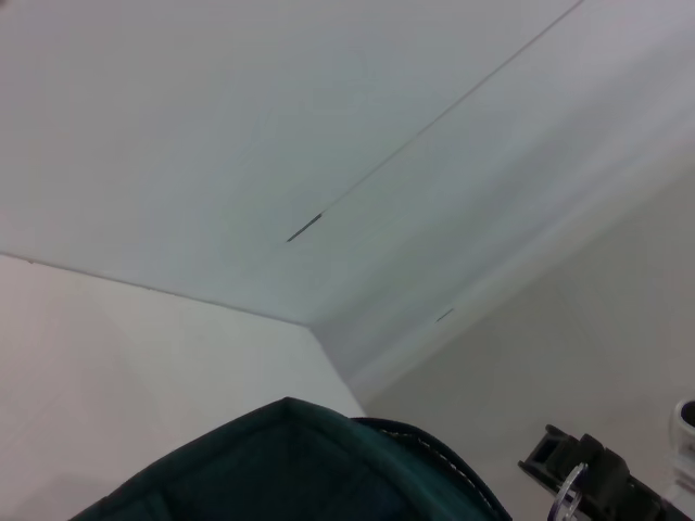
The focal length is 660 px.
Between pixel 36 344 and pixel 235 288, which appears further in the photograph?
pixel 235 288

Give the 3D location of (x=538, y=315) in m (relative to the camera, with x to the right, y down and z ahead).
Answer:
(0.470, 0.124, 1.585)

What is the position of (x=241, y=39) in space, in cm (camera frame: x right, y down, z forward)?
(-5.8, -13.2, 39.1)

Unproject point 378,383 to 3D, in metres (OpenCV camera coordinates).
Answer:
(0.088, 0.282, 1.546)

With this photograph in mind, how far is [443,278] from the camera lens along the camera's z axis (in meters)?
1.096

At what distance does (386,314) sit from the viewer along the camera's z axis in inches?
42.22

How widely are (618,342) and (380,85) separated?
1243 mm

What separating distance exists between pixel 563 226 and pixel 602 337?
417 millimetres

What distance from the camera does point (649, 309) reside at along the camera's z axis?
1536 mm

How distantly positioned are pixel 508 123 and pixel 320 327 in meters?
0.389

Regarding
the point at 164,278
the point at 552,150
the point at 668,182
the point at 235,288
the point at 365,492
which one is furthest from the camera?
the point at 668,182

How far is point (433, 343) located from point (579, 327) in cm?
35.0

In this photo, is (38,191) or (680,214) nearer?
(38,191)

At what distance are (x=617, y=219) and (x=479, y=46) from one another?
3.693 ft

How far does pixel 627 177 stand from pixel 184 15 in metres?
1.064

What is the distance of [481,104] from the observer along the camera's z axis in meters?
0.637

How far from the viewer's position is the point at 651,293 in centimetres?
153.7

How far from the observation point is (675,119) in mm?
1082

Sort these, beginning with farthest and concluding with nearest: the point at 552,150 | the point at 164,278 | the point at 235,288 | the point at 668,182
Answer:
1. the point at 668,182
2. the point at 552,150
3. the point at 235,288
4. the point at 164,278

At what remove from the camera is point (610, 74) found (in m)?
0.759

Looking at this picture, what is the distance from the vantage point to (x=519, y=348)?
158.8cm

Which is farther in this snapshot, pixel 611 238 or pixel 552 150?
pixel 611 238

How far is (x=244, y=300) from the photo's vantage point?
0.712 meters
